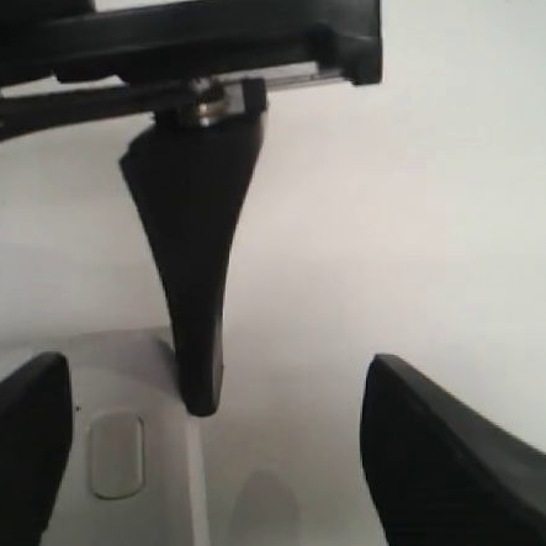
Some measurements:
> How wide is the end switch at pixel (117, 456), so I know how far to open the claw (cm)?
1.3
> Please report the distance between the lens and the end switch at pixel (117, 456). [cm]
13.7
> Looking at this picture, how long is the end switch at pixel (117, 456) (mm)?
19
